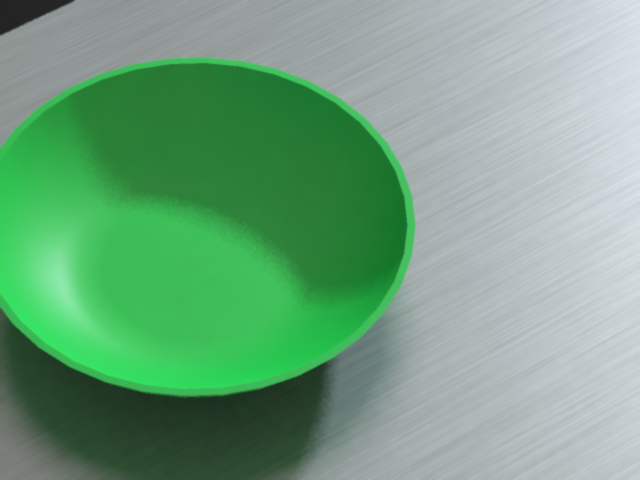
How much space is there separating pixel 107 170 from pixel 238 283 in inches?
2.85

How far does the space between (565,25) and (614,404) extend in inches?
7.59

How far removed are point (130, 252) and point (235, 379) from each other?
8.0 cm

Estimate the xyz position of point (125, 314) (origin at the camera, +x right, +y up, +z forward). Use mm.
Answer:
(-73, -28, 1060)

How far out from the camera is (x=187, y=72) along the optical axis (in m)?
1.104

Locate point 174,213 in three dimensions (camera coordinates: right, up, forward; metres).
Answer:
(-0.056, 0.010, 1.092)

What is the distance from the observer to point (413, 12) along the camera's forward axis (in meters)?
1.169

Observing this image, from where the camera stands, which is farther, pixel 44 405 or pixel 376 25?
pixel 376 25

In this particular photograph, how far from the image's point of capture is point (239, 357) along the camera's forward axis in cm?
104.7

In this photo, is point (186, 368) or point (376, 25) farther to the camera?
point (376, 25)

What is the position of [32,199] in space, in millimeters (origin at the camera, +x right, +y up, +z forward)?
(-109, 15, 1077)

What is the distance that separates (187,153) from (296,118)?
0.147ft

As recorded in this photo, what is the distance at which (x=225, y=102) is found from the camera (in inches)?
43.55

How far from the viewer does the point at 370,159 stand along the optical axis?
1082 mm

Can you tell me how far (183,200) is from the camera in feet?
3.596

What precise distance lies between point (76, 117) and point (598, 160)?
0.206 m

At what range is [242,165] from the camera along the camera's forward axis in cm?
110.4

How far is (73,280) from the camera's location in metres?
1.068

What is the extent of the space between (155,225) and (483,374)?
0.140m

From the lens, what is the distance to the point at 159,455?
102.4 centimetres
